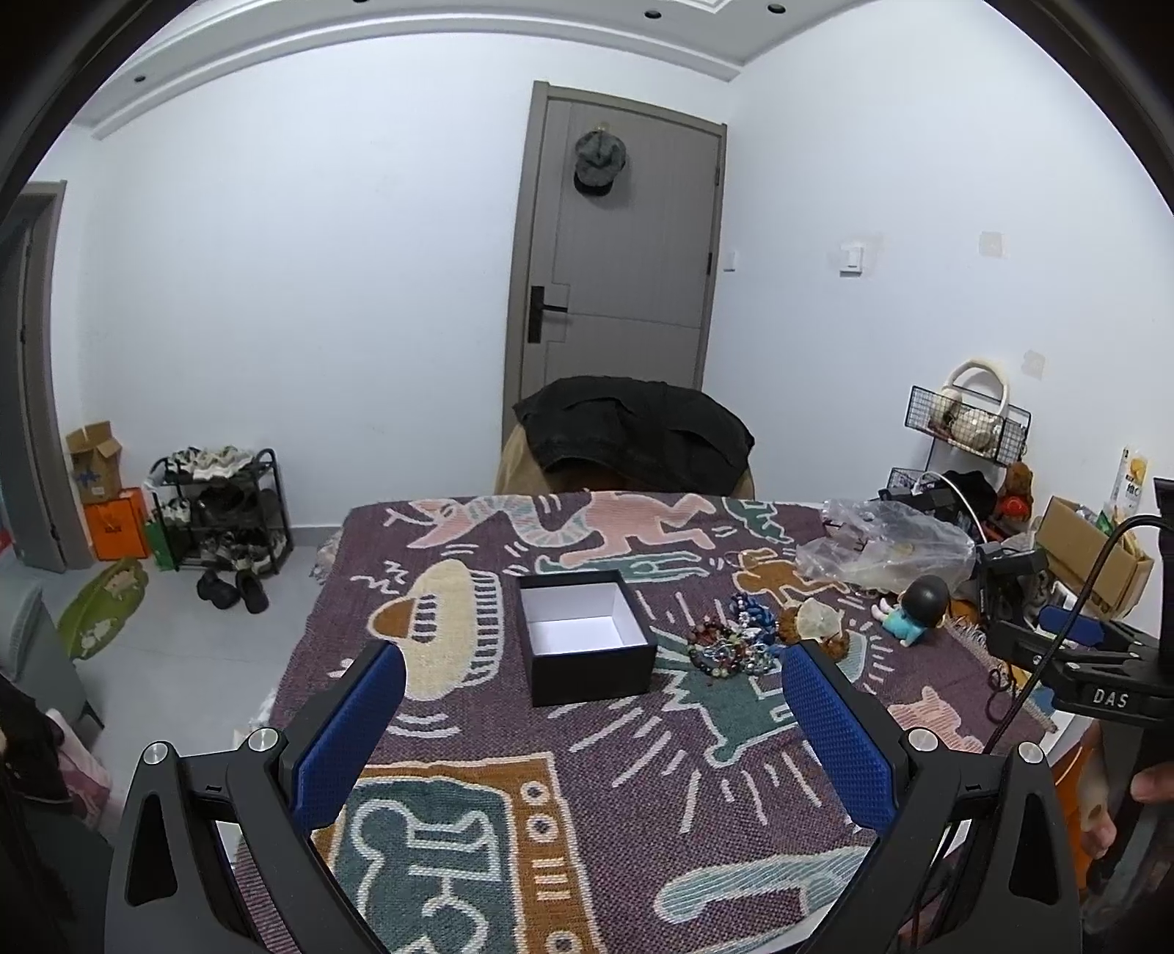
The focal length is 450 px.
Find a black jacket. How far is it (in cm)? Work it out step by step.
Location: (670, 439)
Endpoints: (514, 409), (748, 453)
Apparent size = √((748 - 514)² + (453 - 409)²) = 238 px
Real size ≈ 49.6 cm
Depth = focal length · real size / apparent size = 450 · 49.6 / 238 = 93.8 cm
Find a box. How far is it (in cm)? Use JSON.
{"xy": [609, 657], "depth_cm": 34.6}
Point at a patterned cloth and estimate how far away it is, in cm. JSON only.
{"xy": [679, 816], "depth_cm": 26.3}
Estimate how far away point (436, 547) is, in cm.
56.7
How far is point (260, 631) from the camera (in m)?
1.288
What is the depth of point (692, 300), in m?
1.817
